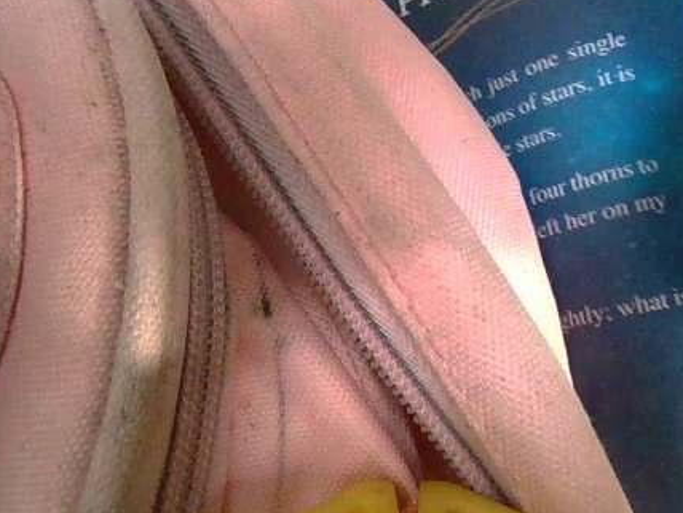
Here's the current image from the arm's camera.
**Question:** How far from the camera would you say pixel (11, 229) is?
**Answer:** 9.3 cm

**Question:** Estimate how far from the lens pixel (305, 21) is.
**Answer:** 8.8 cm

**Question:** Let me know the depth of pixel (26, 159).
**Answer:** 9.5 cm

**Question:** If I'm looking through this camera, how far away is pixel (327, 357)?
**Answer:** 8.9 cm

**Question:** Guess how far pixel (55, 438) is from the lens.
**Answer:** 8.2 cm

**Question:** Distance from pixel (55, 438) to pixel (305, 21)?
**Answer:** 6.4 cm

